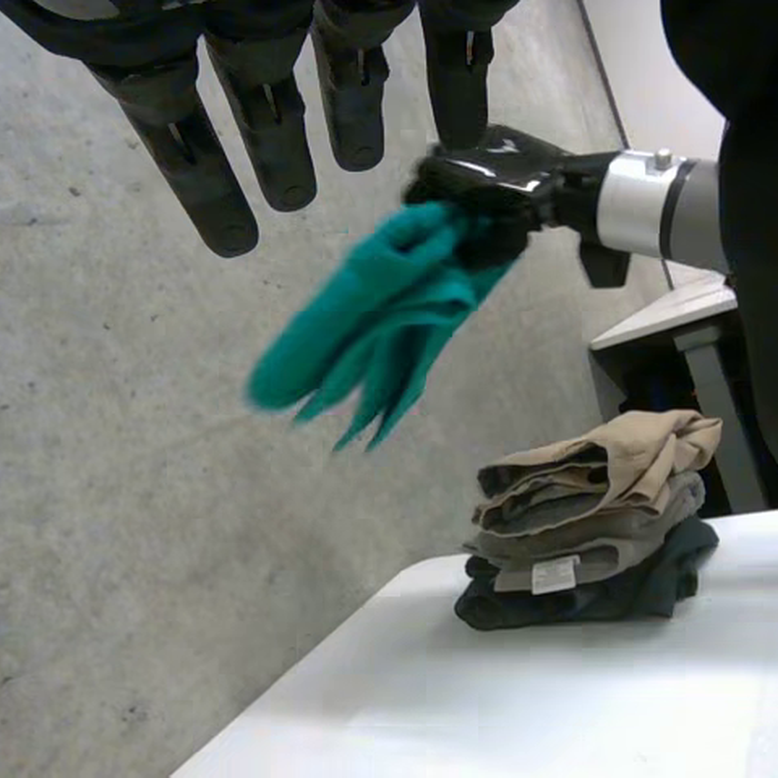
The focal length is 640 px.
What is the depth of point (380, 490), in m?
0.967
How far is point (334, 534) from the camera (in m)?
0.874
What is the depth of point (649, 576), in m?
0.587
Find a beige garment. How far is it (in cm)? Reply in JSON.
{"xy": [642, 449], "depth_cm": 58.8}
